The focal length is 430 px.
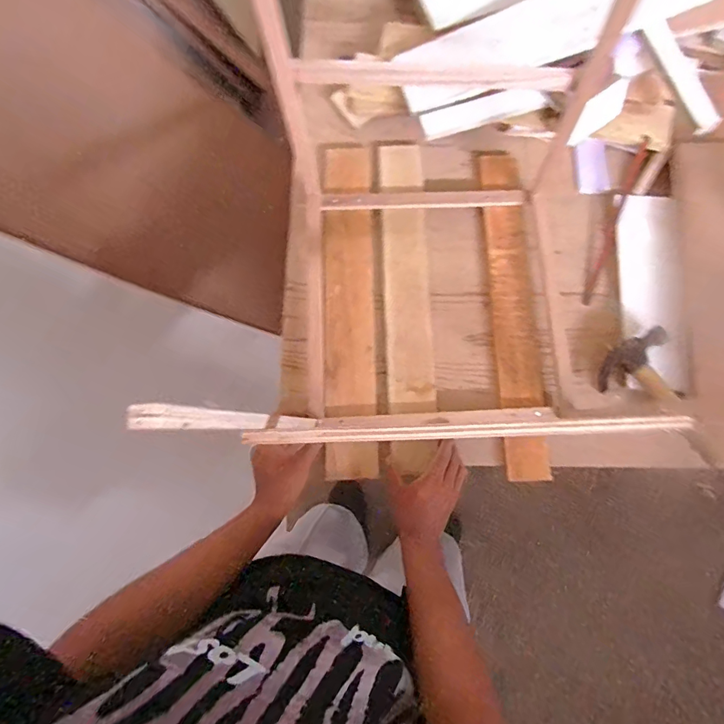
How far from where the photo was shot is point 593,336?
27.17 inches

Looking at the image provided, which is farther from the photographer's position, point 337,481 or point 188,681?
point 337,481

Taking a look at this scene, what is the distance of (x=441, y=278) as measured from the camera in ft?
2.348

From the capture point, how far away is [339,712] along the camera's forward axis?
12.41 inches

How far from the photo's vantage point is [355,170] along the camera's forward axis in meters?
0.757

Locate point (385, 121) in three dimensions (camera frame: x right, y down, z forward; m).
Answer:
(0.044, -0.423, 0.766)

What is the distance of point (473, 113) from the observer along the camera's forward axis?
27.62 inches

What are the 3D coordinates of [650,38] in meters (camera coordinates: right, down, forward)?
(0.446, -0.500, 0.645)

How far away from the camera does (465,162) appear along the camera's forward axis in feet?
2.473

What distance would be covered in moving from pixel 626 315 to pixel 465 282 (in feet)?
0.872

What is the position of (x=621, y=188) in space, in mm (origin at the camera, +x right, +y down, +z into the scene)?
(453, -302, 727)

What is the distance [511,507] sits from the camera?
24.23 inches

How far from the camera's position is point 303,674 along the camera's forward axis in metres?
0.358

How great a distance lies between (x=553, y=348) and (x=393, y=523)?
1.191 feet

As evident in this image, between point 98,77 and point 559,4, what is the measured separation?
1.269 meters

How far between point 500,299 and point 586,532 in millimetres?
368

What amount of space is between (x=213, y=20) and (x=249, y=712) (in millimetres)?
1748

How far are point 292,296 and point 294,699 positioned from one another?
1.794 feet

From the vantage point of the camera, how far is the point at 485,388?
67.0cm

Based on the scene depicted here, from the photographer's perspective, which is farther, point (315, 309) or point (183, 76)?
point (183, 76)

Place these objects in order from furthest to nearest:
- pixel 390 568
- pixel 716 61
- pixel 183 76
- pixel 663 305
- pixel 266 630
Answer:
pixel 183 76 → pixel 716 61 → pixel 663 305 → pixel 390 568 → pixel 266 630

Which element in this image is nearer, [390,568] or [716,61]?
[390,568]

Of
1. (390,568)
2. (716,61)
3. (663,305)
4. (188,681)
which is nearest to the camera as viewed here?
(188,681)
